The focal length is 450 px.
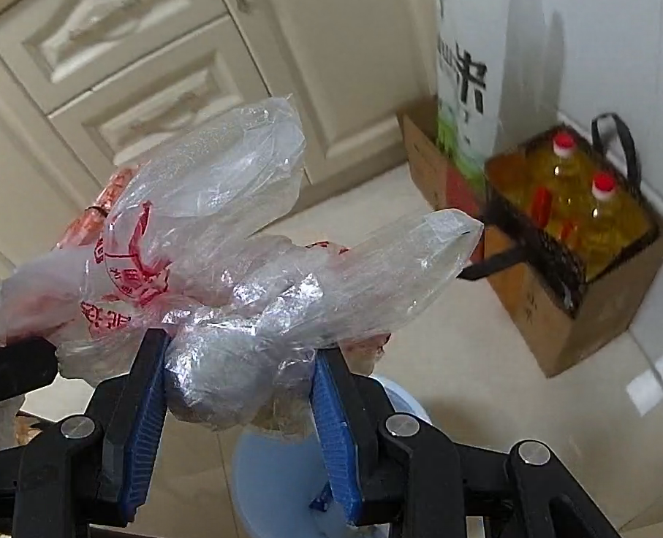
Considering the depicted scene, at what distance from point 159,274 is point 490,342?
739 mm

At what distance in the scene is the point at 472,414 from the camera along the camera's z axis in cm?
69.8

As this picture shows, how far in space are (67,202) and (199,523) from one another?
69.1 centimetres

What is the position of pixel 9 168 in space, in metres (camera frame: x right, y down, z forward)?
(-0.627, -0.190, 0.703)

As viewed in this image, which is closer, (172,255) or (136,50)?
(172,255)

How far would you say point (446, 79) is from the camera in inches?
28.08

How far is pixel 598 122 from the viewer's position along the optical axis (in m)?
0.53

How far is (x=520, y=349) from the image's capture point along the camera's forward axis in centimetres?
73.9

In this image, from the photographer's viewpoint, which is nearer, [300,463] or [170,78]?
[300,463]

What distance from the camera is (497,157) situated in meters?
0.62

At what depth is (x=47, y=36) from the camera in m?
0.56

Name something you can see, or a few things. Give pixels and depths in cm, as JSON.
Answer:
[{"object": "light blue trash bucket", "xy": [310, 519], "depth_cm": 59.3}]

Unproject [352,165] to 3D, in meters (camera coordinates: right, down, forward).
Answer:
(0.052, -0.232, 1.000)

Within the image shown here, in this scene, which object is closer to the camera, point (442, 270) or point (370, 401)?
point (370, 401)

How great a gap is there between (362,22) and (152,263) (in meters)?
0.79

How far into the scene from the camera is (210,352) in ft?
0.34

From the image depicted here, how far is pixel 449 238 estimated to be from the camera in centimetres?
11.9

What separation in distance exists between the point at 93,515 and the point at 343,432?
0.05m
